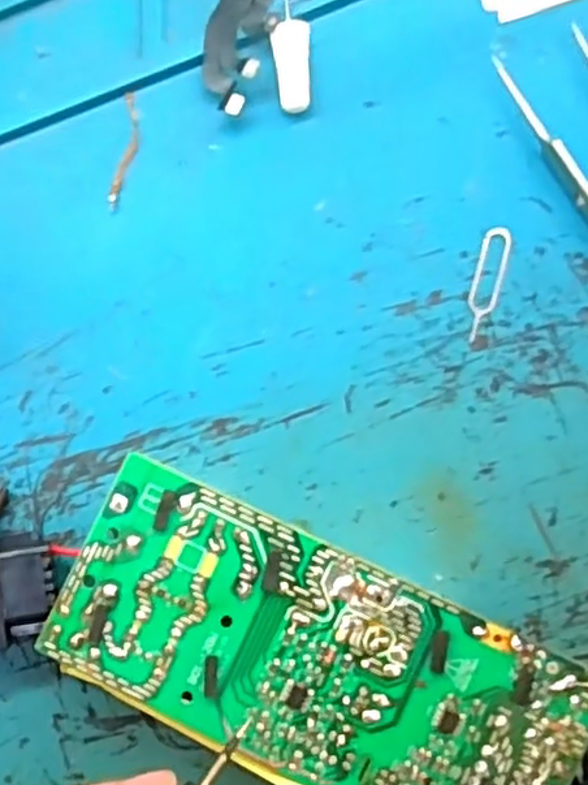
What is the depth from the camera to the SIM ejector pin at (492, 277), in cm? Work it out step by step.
Edges: (503, 226), (471, 343)
True span across the view ~ 3.4 cm
Apparent span = sqrt((503 - 471)**2 + (343 - 226)**2) = 121 px
Focal length ~ 820 px
Distance = focal length * true span / apparent span = 820 * 3.4 / 121 = 23.0 cm
